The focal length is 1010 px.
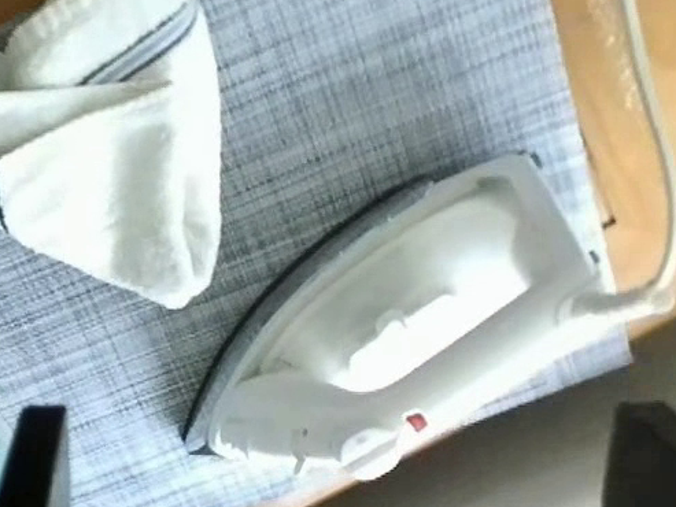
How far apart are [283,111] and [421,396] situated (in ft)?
0.57

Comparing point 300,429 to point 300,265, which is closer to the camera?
point 300,429

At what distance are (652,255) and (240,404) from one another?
10.19 inches

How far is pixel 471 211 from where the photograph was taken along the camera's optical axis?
1.795ft

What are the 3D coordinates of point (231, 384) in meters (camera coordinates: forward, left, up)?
(0.574, 0.061, -0.075)

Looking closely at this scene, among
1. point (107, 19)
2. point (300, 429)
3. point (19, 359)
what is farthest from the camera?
point (19, 359)

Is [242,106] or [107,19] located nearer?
[107,19]

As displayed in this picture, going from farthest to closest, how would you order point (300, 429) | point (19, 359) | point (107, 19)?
point (19, 359) > point (300, 429) > point (107, 19)

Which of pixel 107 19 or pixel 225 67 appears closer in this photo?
pixel 107 19

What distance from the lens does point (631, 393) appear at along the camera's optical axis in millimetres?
698

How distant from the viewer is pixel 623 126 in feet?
1.98

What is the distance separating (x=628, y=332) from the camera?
0.66m

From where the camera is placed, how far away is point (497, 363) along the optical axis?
1.588 ft

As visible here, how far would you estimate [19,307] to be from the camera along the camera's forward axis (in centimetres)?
55.7

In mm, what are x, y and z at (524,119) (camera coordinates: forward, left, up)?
(588, -99, 73)

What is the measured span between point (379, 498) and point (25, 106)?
38.7 cm

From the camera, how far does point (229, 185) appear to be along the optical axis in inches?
22.10

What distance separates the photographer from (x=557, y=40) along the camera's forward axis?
0.58 metres

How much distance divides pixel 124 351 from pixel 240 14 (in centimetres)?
20.3

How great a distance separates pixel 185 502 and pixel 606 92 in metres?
0.34

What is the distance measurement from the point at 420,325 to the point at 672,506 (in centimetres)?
39.6

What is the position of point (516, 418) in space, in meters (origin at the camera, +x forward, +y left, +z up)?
(0.715, -0.119, -0.114)

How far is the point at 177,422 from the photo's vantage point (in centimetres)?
60.8
